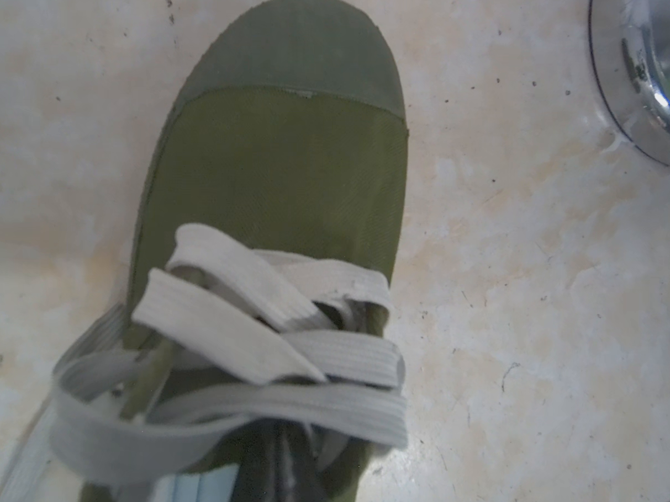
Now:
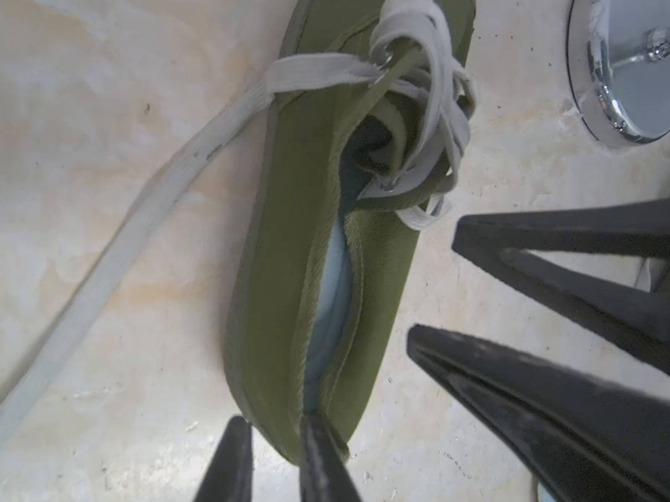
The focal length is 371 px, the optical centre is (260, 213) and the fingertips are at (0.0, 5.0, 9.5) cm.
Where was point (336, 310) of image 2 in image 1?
out of view
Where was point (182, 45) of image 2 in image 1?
[28, 271]
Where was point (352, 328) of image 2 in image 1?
out of view
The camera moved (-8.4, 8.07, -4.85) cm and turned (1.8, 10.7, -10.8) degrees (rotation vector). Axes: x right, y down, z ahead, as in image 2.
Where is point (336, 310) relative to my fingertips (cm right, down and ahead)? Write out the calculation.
In image 1: out of view, so can't triangulate
Depth by eye ~ 18.5 cm
Right of the camera ~ 3.8 cm
Down from the camera ~ 4.5 cm
Offset = (right, down, depth) - fingertips = (3.8, 4.5, 18.5) - (0.0, 5.0, 9.5) = (3.8, -0.5, 9.0) cm
Between the fingers? no
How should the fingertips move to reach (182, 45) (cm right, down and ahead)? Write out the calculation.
In image 1: (28, 271)
Lens distortion: small
With the camera's turn undone = (28, 271) rotated by (-1.8, -10.7, 10.8) degrees = (-93, 234)
Shift in x = -93 - 182 = -275 px
Pixels from centre = -93 - 260 = -353 px
Depth = (focal length * move right - pixels from centre * move ahead) / shift = (371 * (-8.4) - (-353) * (-4.85)) / (-275) = (-3116.4 - 1712.05) / (-275) = -4828.45 / (-275) = 17.6 cm
Right of the camera ~ -3.7 cm
Down from the camera ~ -7.5 cm
Offset = (right, down, depth) - fingertips = (-3.7, -7.5, 17.6) - (0.0, 5.0, 9.5) = (-3.7, -12.5, 8.1) cm
Between the fingers? no
